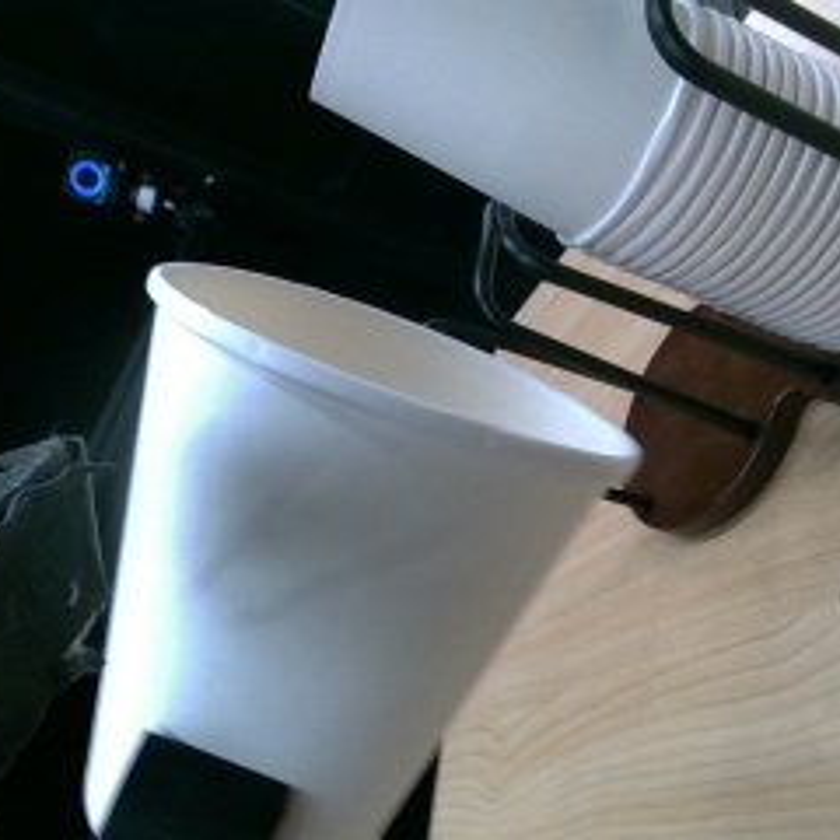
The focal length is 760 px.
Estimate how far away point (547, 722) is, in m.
0.376
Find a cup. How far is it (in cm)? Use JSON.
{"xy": [334, 561], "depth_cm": 9.6}
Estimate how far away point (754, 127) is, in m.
0.195
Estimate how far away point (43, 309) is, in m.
1.607
